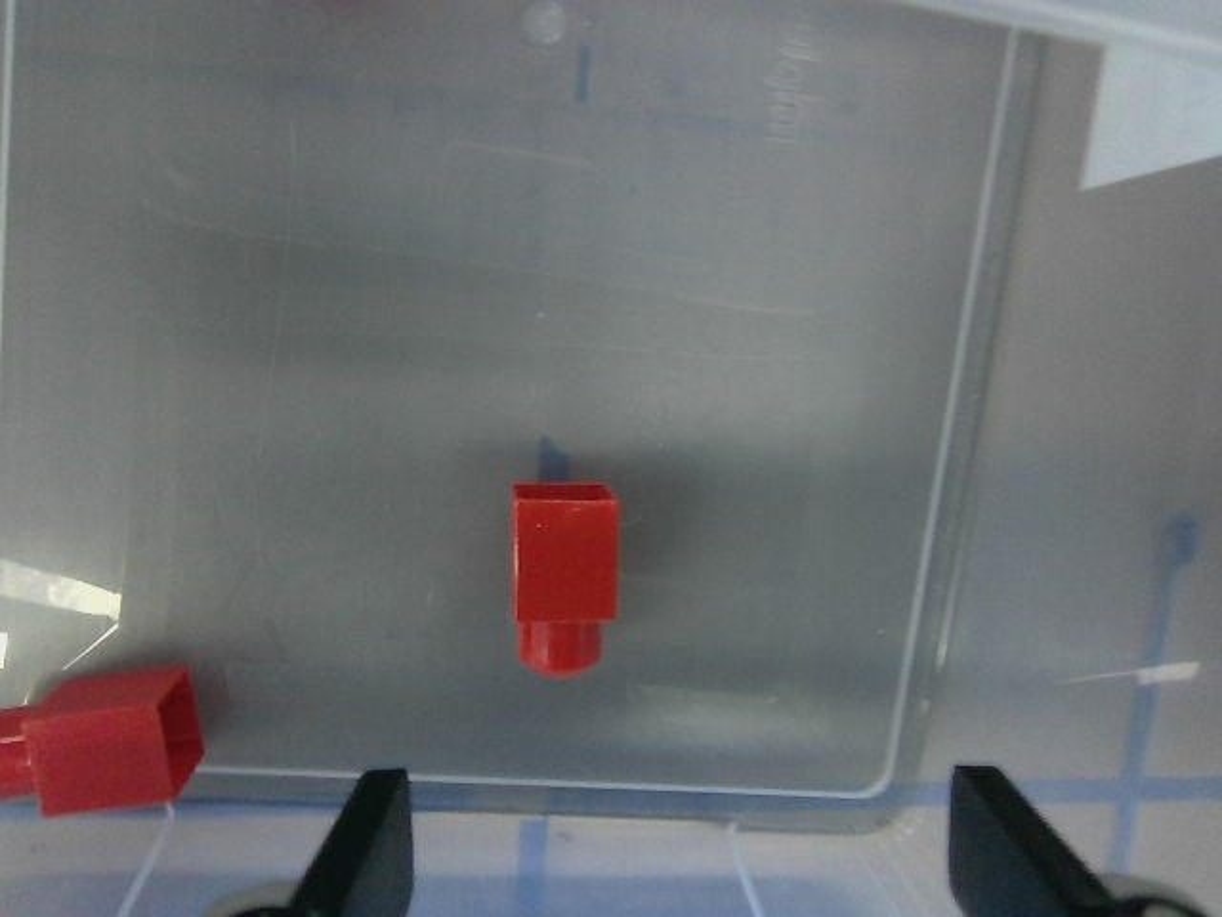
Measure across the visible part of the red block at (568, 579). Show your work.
Actual size ~ 3.2 cm
Edges: (512, 579), (619, 579)
Size in pixels = 619 - 512 = 107 px
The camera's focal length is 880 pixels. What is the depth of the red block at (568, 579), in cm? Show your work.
Distance = focal length * actual size / size in pixels = 880 * 3.2 / 107 = 26.3 cm
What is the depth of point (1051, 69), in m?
0.299
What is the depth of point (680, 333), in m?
0.294
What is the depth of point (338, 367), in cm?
27.9
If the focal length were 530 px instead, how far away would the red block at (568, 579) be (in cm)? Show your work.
Distance = focal length * actual size / size in pixels = 530 * 3.2 / 107 = 15.9 cm
